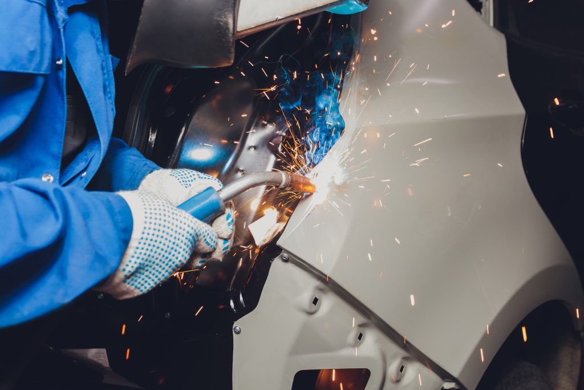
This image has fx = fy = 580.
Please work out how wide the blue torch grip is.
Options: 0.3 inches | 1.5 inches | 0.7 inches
1.5 inches
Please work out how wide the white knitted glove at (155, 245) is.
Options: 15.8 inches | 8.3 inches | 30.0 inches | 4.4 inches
4.4 inches
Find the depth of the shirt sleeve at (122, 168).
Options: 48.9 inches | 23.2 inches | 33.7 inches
33.7 inches
